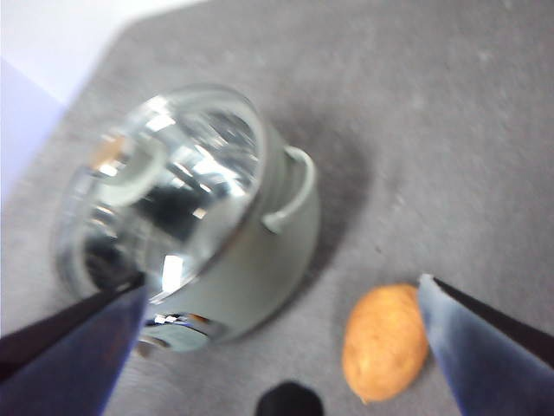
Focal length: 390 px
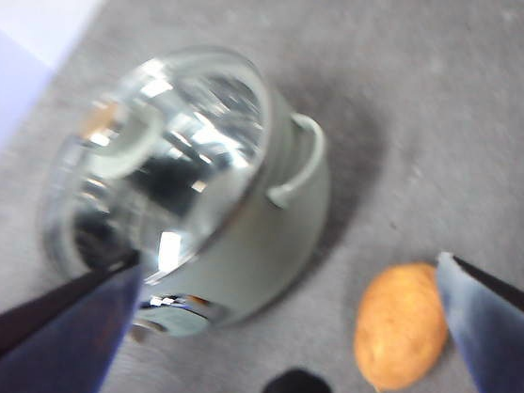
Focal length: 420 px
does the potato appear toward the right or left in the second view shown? right
